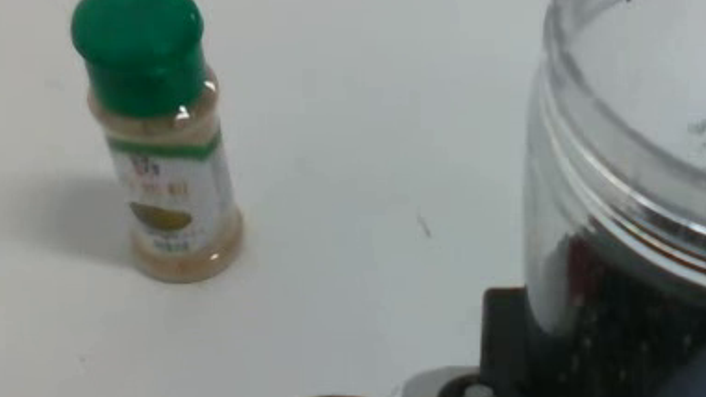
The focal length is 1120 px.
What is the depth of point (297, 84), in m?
0.460
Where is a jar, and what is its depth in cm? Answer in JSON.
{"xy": [136, 26], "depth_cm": 32.3}
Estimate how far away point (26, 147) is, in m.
0.430
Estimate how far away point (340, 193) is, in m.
0.421
